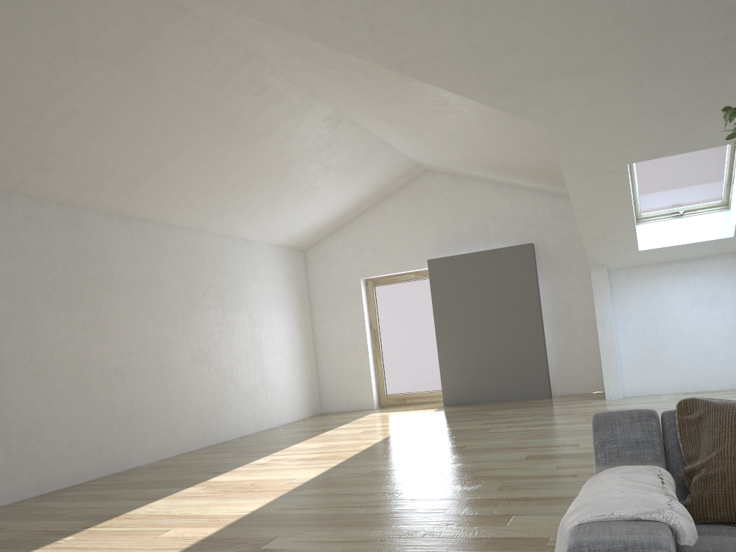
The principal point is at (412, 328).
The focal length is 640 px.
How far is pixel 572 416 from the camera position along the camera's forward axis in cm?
699

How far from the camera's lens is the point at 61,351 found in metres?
6.16

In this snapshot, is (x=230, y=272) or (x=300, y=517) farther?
(x=230, y=272)

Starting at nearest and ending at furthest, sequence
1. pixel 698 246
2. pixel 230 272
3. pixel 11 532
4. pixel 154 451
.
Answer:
pixel 11 532
pixel 154 451
pixel 698 246
pixel 230 272

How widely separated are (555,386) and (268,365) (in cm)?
425

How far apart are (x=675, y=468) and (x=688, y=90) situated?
14.3 ft

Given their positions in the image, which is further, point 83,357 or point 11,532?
point 83,357

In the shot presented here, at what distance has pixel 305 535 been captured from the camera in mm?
3499

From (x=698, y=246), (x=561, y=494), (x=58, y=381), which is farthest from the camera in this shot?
(x=698, y=246)

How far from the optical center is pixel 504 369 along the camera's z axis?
9.34 m

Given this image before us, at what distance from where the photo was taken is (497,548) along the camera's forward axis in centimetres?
293

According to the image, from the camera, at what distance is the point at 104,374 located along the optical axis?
6615mm

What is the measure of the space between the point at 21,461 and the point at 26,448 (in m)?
0.12

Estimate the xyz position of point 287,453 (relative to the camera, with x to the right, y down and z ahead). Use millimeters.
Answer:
(-1294, 1293, 6603)

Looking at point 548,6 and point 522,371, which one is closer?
point 548,6

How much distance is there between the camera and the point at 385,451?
6076mm

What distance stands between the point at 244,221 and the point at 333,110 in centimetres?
231

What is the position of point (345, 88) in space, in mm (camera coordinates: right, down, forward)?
(-636, -2295, 6077)

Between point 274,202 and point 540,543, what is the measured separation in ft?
22.0

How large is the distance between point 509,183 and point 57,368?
6.39 meters

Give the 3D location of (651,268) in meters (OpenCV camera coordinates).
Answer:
(3.05, -0.77, 8.12)

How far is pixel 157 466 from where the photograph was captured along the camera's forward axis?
6.72 metres

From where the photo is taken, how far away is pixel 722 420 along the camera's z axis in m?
1.79
